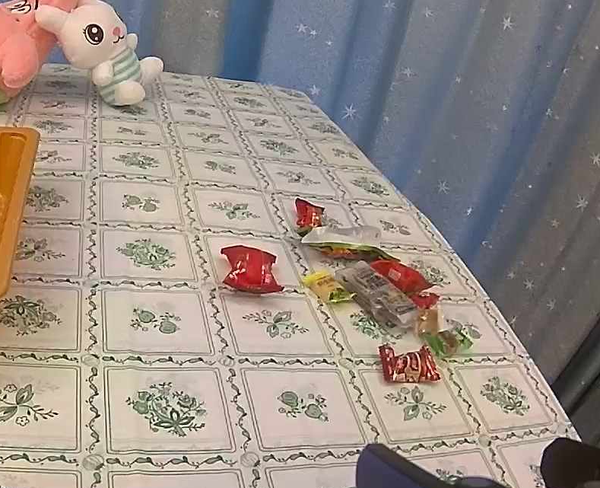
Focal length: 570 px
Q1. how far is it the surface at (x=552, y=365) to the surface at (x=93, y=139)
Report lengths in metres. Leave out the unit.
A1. 1.309

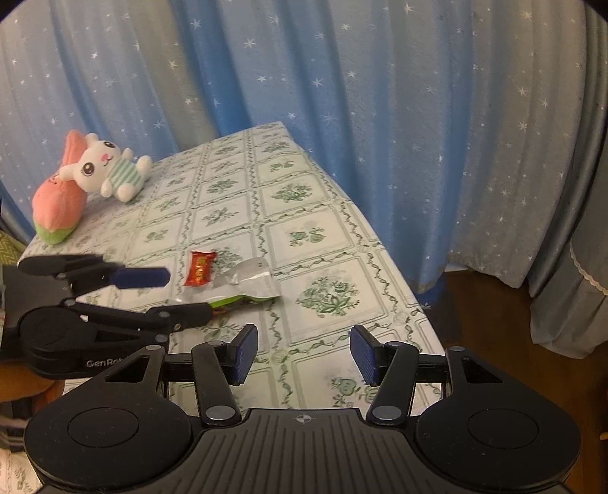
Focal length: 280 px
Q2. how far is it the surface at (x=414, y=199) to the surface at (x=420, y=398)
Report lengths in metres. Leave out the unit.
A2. 0.750

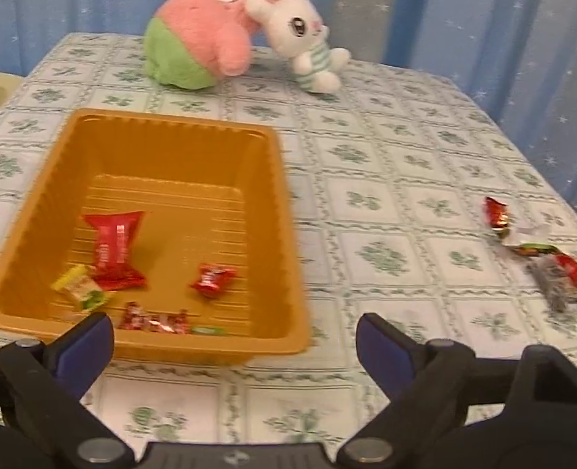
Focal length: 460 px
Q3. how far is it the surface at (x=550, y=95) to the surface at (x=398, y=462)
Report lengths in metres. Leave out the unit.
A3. 1.128

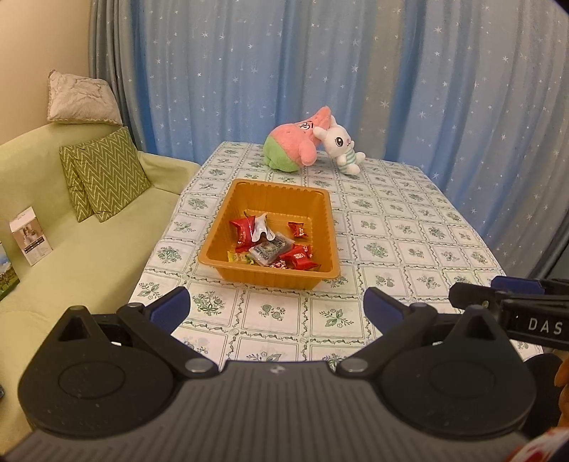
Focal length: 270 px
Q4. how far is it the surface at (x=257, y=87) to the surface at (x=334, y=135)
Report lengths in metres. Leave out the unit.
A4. 0.497

